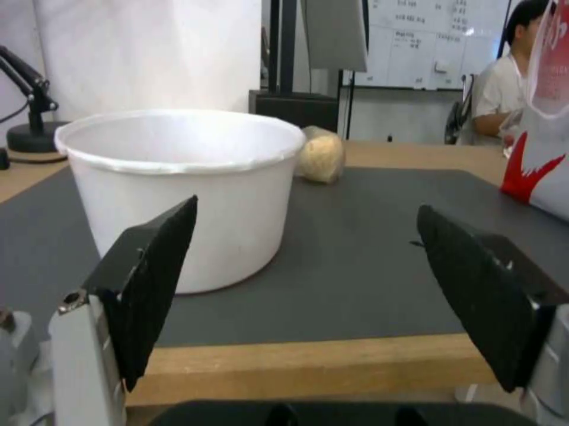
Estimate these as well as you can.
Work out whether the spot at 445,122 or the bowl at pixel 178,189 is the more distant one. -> spot at 445,122
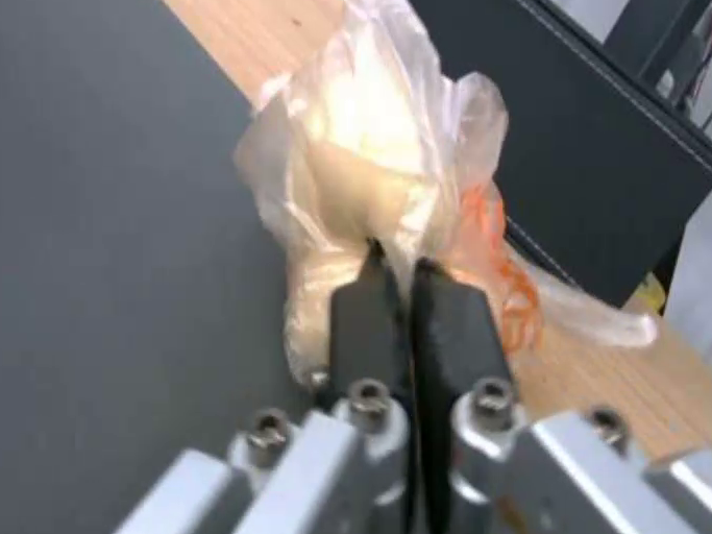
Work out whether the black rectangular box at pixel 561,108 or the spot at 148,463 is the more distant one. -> black rectangular box at pixel 561,108
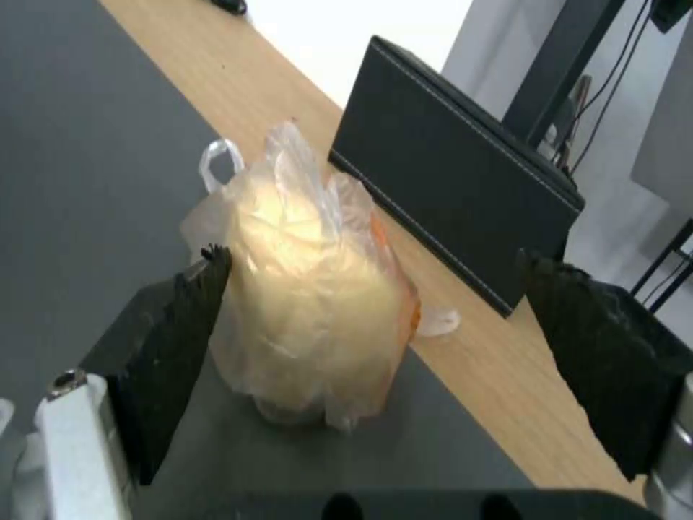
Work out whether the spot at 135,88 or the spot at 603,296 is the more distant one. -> spot at 135,88
